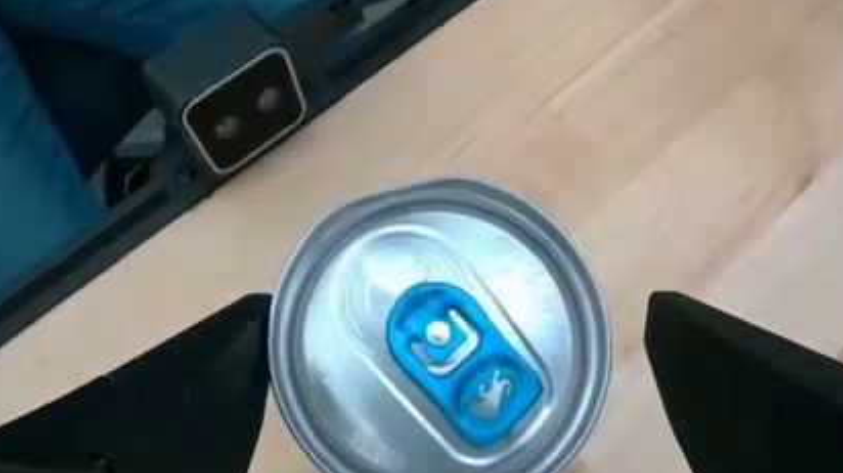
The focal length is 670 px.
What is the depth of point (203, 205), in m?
0.258
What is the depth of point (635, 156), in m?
0.262
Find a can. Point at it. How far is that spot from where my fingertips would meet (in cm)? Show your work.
Where the fingertips would meet: pixel (471, 318), depth ≈ 10.9 cm
Can: pixel (440, 332), depth ≈ 10.3 cm
Ahead = object depth - fingertip depth = 10.3 - 10.9 = -0.6 cm
Right of the fingertips ≈ -0.5 cm
Down from the fingertips ≈ 0.1 cm
Distance = √(ahead² + right² + down²) = √((-0.6)² + (-0.5)² + 0.1²) = 0.8 cm
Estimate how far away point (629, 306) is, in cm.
23.9
